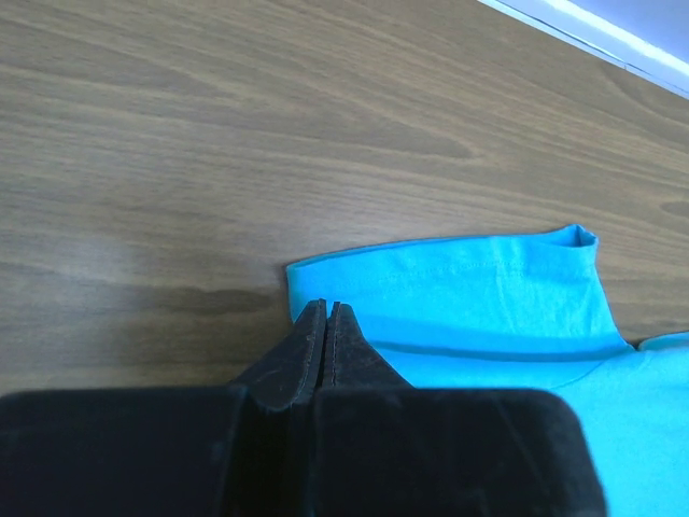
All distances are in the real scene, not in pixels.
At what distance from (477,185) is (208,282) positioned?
0.13m

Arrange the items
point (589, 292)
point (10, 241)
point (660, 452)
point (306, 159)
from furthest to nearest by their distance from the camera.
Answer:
point (660, 452) → point (589, 292) → point (306, 159) → point (10, 241)

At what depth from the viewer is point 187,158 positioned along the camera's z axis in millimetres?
149

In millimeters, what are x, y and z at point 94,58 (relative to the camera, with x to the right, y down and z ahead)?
(-83, -68, 137)

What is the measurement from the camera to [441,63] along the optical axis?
0.19 metres

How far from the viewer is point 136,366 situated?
14.5 centimetres

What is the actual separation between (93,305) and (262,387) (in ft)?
0.31

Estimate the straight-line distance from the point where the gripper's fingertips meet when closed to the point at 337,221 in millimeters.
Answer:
41

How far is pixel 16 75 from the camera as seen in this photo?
0.13 metres

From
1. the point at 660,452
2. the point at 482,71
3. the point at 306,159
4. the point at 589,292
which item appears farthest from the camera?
the point at 660,452

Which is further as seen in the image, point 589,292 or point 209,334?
point 589,292

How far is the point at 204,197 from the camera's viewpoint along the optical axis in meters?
0.15

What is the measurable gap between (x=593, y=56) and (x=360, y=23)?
0.14 m

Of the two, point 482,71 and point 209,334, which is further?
point 482,71

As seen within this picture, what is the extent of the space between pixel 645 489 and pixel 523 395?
304 millimetres

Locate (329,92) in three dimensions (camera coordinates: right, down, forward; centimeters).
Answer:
(-0.7, -7.0, 16.9)

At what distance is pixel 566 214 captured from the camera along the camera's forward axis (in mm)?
225

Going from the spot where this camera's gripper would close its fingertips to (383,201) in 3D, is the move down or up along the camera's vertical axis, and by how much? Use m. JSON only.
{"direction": "up", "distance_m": 0.043}

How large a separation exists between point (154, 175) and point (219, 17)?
62 mm

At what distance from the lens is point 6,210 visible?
129 mm

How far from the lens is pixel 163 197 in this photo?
0.15 m

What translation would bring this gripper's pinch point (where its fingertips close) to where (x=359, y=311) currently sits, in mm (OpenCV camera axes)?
(11, 4, 27)

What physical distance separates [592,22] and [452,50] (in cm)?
10.4

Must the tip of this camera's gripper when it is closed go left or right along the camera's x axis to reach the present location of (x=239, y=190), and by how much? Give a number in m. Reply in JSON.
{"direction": "left", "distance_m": 0.034}

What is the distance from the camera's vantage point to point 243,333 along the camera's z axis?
0.522ft

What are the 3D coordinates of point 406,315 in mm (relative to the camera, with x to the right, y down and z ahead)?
(26, 22, 185)
